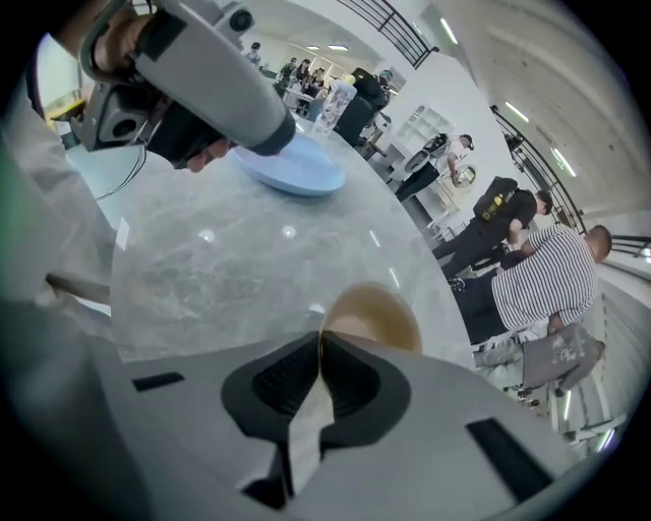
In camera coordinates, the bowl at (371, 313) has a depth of 5 inches.
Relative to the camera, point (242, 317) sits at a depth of 5 inches.
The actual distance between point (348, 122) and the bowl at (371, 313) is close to 64 inches.
